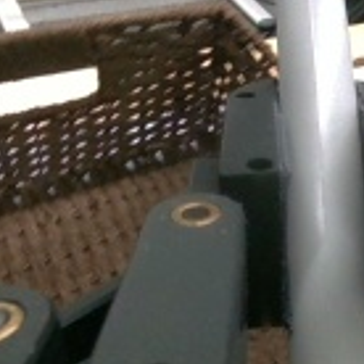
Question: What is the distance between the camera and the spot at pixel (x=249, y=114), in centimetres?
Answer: 10.6

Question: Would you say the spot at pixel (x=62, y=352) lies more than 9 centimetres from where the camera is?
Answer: no

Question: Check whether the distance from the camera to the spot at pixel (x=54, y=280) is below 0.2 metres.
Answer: no

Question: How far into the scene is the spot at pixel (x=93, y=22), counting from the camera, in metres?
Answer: 0.343

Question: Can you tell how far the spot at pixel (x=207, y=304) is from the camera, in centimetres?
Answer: 6.4

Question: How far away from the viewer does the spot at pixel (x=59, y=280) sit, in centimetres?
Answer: 35.8

